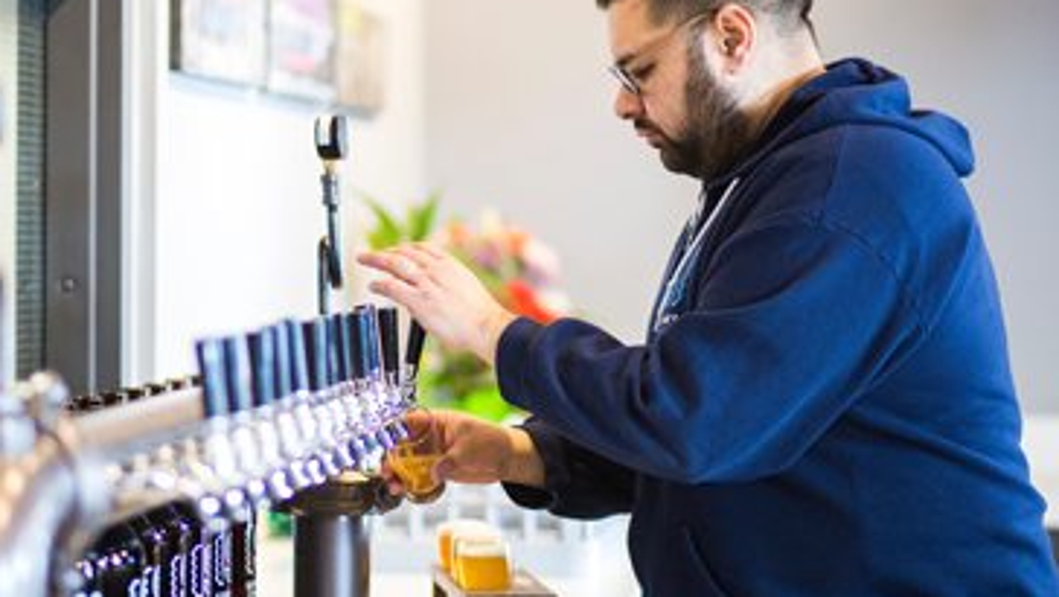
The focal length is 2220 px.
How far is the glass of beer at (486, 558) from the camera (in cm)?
285.7
